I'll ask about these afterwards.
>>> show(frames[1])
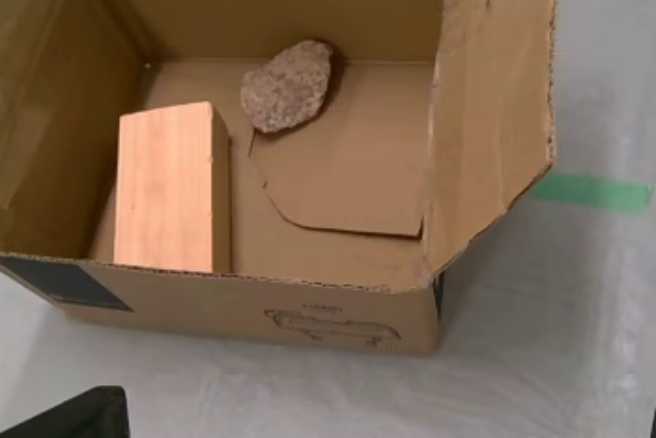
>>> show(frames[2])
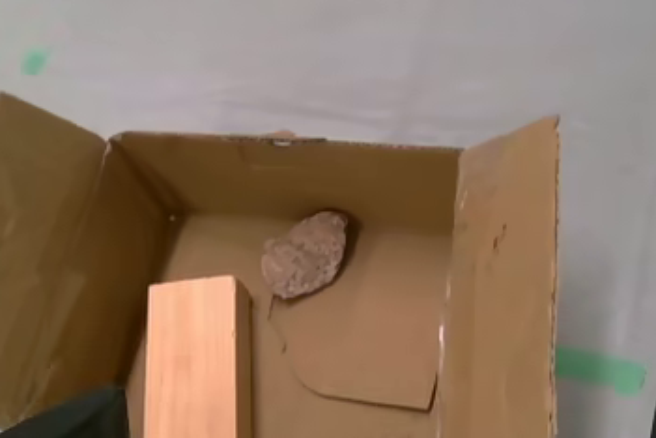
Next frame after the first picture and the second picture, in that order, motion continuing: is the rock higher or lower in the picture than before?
lower

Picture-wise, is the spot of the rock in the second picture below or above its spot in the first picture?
below

